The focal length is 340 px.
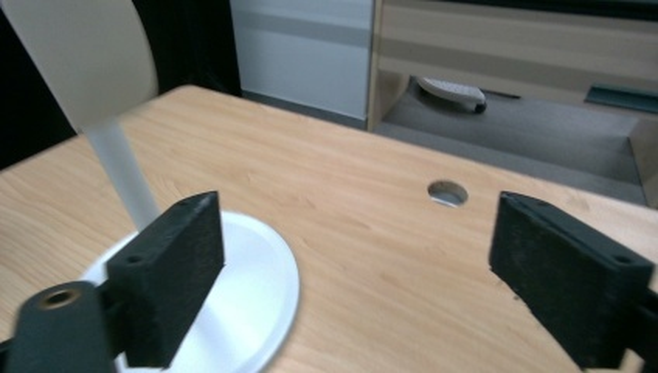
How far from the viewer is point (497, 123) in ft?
5.856

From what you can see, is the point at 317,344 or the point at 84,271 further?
the point at 84,271

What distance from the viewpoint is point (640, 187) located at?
1.384 m

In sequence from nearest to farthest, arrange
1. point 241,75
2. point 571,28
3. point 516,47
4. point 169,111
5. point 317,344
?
point 317,344, point 169,111, point 571,28, point 516,47, point 241,75

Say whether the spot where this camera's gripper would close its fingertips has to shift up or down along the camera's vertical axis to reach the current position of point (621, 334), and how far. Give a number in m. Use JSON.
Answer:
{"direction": "down", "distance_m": 0.022}

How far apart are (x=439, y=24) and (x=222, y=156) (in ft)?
3.727

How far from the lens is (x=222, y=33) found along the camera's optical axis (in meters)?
1.540

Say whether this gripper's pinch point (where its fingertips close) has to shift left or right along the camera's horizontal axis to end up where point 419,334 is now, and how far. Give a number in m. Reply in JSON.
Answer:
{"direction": "right", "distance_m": 0.069}

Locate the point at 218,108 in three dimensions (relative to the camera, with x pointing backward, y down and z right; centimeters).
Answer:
(-61.0, -14.1, -20.0)

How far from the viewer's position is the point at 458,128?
1748 mm

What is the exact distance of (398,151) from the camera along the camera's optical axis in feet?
1.637

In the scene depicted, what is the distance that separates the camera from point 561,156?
155.3 cm

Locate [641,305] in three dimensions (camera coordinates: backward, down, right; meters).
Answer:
(-0.062, 0.022, 0.058)

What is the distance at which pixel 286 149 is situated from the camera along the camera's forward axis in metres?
0.503

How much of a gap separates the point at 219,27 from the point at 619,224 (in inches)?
62.67

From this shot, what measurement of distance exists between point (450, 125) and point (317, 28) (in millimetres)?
835

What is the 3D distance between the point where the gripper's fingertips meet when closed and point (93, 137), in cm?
17.0

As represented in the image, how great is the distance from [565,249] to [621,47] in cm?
141.1

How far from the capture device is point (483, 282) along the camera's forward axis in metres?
0.326

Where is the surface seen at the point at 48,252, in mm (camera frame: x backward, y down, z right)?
(-355, 71, -297)

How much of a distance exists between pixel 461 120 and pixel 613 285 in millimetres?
1902

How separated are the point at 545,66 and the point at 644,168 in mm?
742

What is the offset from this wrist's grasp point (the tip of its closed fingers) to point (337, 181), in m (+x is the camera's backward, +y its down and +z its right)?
(-0.334, -0.013, 0.003)

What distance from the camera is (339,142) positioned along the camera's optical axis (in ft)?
1.705

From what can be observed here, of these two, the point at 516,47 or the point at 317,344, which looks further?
the point at 516,47

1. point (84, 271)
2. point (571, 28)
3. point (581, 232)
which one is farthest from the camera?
point (571, 28)

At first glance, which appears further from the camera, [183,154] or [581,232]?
[183,154]
